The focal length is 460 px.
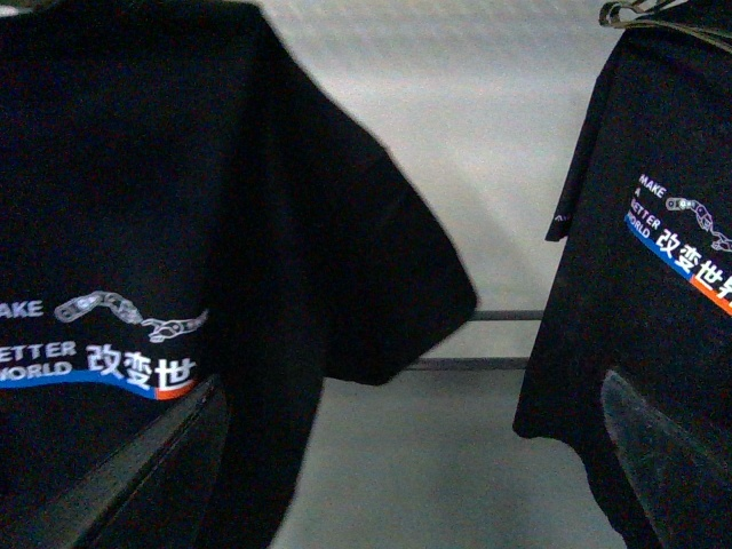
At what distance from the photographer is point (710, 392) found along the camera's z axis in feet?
1.759

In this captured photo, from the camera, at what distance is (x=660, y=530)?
3.31 inches

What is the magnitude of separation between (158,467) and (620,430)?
89mm

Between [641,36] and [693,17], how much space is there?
66 mm

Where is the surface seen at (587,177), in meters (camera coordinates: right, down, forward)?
(0.333, -0.154, 0.682)

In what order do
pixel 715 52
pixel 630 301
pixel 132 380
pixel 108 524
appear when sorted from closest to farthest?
pixel 108 524 < pixel 132 380 < pixel 715 52 < pixel 630 301

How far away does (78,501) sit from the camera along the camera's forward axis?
0.065 metres

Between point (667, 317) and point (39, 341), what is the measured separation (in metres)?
0.689

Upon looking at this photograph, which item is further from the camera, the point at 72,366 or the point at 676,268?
the point at 676,268

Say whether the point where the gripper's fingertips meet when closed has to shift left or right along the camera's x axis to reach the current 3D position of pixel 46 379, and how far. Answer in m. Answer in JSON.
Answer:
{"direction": "left", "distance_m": 0.255}

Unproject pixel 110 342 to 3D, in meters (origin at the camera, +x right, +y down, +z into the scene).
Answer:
(-0.189, 0.046, 0.334)

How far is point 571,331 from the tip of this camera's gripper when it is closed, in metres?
0.773

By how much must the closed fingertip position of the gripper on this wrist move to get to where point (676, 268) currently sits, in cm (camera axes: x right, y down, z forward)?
(38.5, -3.8, 47.1)

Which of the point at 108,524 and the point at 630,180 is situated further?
the point at 630,180

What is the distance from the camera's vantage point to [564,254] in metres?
0.757

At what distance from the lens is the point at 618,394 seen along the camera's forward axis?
9.4 cm

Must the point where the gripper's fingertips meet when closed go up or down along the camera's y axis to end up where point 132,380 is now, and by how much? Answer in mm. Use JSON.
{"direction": "down", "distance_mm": 52}

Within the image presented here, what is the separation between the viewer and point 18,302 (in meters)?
0.332

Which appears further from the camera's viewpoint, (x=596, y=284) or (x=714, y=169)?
(x=596, y=284)

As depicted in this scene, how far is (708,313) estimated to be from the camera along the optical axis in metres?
0.531

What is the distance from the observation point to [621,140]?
63.0 cm

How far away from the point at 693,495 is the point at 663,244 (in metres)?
0.617

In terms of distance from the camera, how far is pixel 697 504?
7.6 centimetres

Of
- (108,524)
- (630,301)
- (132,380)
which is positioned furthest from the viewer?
(630,301)

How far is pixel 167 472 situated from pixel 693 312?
0.643 m

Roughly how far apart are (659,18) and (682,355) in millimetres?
411

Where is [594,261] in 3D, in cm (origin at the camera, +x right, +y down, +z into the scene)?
(36.0, -3.0, 71.6)
